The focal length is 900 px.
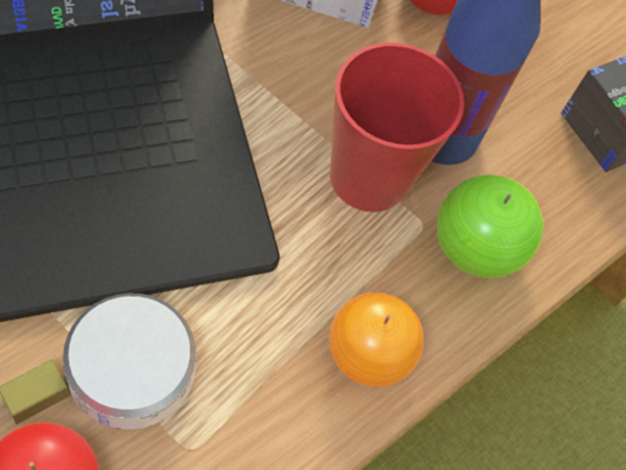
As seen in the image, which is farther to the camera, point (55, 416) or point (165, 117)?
point (165, 117)

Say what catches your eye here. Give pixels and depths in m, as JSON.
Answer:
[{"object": "laptop", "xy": [51, 160], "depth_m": 0.661}, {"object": "can", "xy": [129, 360], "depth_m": 0.575}, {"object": "block", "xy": [33, 392], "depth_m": 0.572}]

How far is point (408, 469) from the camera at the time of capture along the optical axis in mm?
1418

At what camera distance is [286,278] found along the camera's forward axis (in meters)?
0.657

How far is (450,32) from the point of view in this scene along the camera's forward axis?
2.049 ft

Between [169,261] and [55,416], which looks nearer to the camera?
[55,416]

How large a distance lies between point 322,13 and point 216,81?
12.7 cm

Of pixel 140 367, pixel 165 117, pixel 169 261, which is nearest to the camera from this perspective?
pixel 140 367

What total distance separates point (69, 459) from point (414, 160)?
0.956 feet

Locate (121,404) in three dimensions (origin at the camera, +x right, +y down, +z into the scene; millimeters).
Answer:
(-119, 106, 561)

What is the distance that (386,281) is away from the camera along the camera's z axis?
0.668 metres

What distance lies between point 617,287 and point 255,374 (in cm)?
110.8

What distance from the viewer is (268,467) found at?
23.28 inches

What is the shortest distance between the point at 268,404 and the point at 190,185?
0.567 feet

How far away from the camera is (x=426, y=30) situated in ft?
2.589

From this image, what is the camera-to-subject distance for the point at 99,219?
644 millimetres

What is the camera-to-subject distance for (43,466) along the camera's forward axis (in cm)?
50.9

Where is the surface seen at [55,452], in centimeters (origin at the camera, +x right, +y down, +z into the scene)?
(-14.8, 12.5, 51.6)
